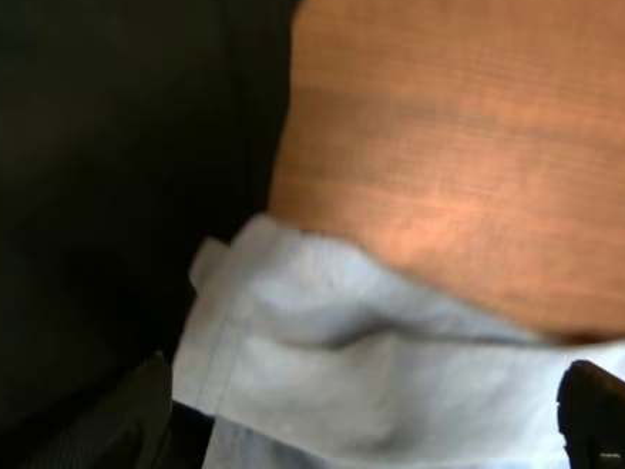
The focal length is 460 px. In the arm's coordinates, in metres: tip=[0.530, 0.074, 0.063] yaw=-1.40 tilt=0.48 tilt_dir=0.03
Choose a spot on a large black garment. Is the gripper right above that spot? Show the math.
Large black garment: pixel (100, 63)
Spot straight below the gripper: (352, 319)
Gap right in the picture ≈ -0.077 m
Gap up in the picture ≈ 0.079 m
Picture right, in the arm's axes = (cos(yaw), sin(yaw)) = (cos(-1.40), sin(-1.40)) = (0.170, -0.985)
Picture up, in the arm's axes = (-sin(yaw), cos(yaw)) = (0.985, 0.170)
Move = gap right × picture right + gap up × picture up = -0.077 × (0.170, -0.985) + 0.079 × (0.985, 0.170) = (0.065, 0.089) m
New position = tip + move = (0.530, 0.074) + (0.065, 0.089) = (0.595, 0.163) m
Distance to move = √(0.065² + 0.089²) = 0.110 m
Lined up (within 0.02 m)? 0.110 ≥ 0.02, so no
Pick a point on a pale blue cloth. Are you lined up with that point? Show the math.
Pale blue cloth: pixel (349, 371)
Spot straight below the gripper: (352, 319)
Gap right in the picture ≈ -0.002 m
Gap up in the picture ≈ -0.015 m
Picture right, in the arm's axes = (cos(yaw), sin(yaw)) = (cos(-1.40), sin(-1.40)) = (0.170, -0.985)
Picture up, in the arm's axes = (-sin(yaw), cos(yaw)) = (0.985, 0.170)
Move = gap right × picture right + gap up × picture up = -0.002 × (0.170, -0.985) + (-0.015) × (0.985, 0.170) = (-0.015, -0.001) m
New position = tip + move = (0.530, 0.074) + (-0.015, -0.001) = (0.515, 0.073) m
Distance to move = √((-0.015)² + (-0.001)²) = 0.015 m
Lined up (within 0.02 m)? 0.015 < 0.02, so yes
